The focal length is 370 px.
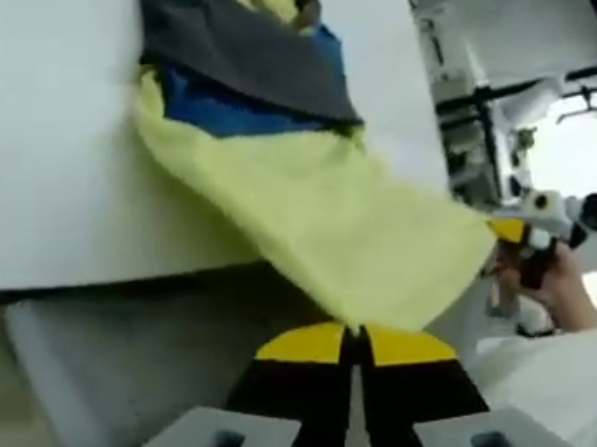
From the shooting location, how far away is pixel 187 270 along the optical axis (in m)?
0.26

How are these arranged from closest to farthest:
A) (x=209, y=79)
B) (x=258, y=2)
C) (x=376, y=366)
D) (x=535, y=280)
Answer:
(x=376, y=366) → (x=209, y=79) → (x=258, y=2) → (x=535, y=280)

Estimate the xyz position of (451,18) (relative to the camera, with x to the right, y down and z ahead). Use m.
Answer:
(2.058, -2.798, 4.188)

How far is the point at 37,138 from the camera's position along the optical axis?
0.18 meters

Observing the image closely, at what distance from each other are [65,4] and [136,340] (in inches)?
8.97

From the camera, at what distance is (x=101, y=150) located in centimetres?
21.3

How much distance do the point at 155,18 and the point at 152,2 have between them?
0.02 metres

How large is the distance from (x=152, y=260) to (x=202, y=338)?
69 millimetres

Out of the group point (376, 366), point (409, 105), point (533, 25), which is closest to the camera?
point (376, 366)

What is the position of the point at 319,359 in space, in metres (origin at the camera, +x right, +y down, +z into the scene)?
(0.005, 0.036, 0.094)

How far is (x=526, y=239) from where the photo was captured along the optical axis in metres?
0.38

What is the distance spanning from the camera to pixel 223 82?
27.1 centimetres

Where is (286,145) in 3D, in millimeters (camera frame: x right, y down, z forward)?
(-12, -71, 335)

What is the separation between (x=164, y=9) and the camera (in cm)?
22.9

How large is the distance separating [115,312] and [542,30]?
5.27m

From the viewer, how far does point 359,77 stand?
54.4 centimetres

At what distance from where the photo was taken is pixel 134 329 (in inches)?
8.60

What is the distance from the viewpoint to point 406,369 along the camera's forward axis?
0.286 feet

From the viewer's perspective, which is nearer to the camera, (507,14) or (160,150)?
(160,150)

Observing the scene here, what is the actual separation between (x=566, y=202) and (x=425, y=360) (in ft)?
1.58

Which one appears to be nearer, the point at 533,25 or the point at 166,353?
the point at 166,353

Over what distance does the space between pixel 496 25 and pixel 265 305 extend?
16.886 ft

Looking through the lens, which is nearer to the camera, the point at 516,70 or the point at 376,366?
the point at 376,366
